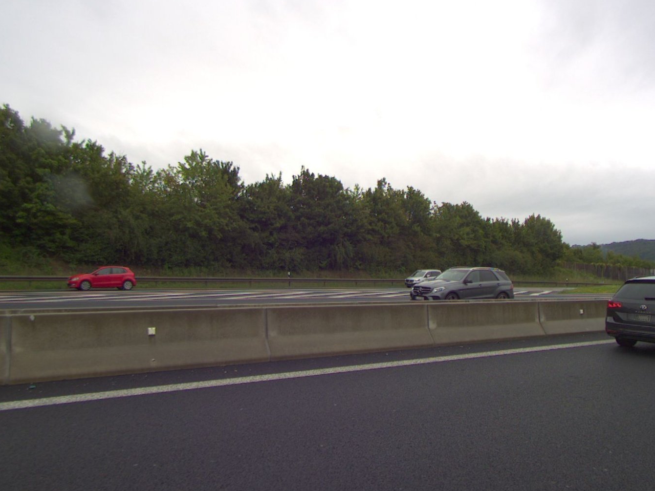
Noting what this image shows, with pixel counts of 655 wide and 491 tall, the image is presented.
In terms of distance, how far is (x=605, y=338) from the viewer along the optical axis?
32.4ft

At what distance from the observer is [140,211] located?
37849 mm

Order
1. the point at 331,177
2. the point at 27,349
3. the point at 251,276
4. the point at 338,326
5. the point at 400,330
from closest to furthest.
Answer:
the point at 27,349, the point at 338,326, the point at 400,330, the point at 251,276, the point at 331,177

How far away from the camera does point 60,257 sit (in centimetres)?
3450

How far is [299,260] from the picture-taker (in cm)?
4836

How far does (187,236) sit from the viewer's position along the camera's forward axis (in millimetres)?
39952

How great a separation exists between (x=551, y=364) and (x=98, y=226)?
116ft

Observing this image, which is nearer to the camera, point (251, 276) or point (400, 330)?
point (400, 330)

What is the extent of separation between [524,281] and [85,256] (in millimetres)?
30216

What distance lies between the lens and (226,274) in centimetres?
3784

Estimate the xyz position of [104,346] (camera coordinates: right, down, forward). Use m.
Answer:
(-3.01, 1.31, 6.31)

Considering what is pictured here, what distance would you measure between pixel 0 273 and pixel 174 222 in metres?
14.8

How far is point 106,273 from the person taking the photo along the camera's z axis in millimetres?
28854

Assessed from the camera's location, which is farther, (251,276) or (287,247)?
(287,247)

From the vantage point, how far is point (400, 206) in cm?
6100

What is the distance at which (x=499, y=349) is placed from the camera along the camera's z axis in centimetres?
886

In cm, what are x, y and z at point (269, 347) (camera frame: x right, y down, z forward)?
(-92, 155, 753)

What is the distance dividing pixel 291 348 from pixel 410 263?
53043 mm

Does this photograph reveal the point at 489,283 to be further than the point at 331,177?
No

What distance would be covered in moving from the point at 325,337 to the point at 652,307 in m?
5.61

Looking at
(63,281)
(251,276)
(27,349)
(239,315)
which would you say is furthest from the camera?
(251,276)

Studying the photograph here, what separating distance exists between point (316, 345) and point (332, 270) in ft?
139

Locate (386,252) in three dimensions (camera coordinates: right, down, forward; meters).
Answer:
(6.92, 0.88, 57.06)
